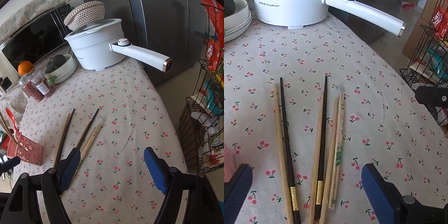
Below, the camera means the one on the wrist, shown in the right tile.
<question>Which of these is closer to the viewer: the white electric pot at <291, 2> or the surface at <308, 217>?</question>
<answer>Closer: the surface at <308, 217></answer>
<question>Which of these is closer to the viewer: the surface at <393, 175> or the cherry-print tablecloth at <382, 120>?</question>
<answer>Closer: the surface at <393, 175></answer>
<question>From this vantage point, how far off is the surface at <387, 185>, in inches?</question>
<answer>Estimated at 3.5 inches.</answer>
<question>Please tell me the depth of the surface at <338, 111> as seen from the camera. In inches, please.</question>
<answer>Approximately 11.1 inches.</answer>
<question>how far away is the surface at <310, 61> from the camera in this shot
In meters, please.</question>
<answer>Approximately 0.343 meters.</answer>
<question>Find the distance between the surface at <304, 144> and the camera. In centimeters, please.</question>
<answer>Roughly 23.9 centimeters.</answer>
